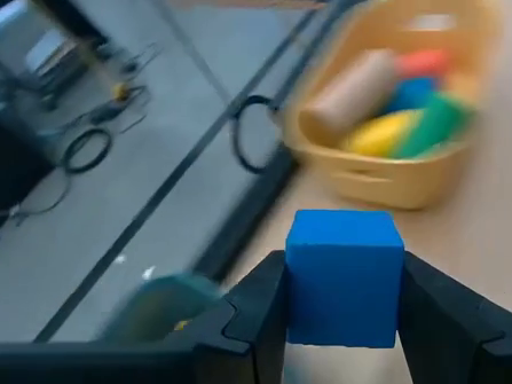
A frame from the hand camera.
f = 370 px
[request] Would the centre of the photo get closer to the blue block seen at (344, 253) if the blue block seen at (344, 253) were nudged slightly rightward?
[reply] no
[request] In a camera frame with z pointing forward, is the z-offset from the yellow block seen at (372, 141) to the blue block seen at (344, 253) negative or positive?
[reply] negative
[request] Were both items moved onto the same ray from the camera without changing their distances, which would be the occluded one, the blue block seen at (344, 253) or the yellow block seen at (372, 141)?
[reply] the yellow block
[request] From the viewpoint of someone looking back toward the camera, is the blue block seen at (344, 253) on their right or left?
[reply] left
